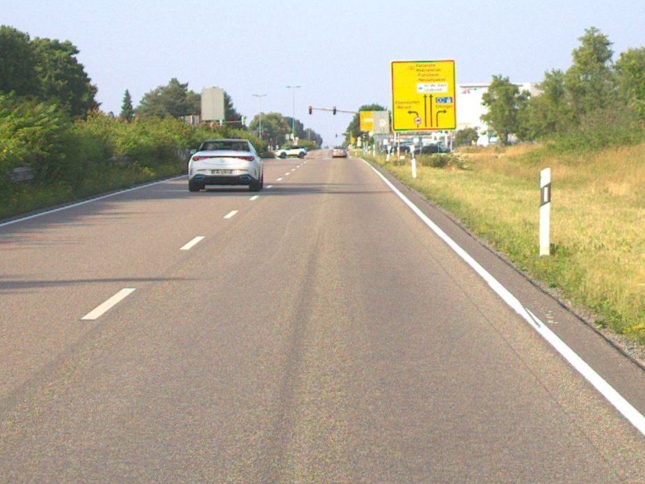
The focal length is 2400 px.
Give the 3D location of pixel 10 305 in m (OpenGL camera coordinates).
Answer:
(-2.76, -0.56, -21.33)

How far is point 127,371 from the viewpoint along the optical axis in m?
15.6

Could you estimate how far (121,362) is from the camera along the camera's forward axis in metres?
16.2

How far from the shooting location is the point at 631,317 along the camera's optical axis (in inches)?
770

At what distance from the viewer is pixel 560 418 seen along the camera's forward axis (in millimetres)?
13088

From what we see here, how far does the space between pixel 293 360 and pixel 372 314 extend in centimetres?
412

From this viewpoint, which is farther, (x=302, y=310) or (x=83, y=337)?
(x=302, y=310)

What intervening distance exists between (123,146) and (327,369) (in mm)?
52937

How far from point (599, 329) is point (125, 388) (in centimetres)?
582

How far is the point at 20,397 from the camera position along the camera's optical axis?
1397 cm

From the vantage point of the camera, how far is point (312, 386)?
14719mm

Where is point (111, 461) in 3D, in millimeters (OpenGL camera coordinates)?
(-997, -1025, -11412)

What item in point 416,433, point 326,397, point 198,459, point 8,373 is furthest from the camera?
point 8,373

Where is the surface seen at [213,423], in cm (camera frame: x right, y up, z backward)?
(-57, -94, -1265)

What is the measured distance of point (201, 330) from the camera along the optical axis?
18.8 meters

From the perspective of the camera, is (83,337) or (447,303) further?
(447,303)

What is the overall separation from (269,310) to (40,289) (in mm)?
3685

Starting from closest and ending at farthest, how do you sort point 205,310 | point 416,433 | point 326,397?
point 416,433
point 326,397
point 205,310

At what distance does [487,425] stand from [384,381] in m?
2.20

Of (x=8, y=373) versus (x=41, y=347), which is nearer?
(x=8, y=373)

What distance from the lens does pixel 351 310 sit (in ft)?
68.3

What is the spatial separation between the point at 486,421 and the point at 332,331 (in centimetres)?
593

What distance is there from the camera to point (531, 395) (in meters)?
14.3
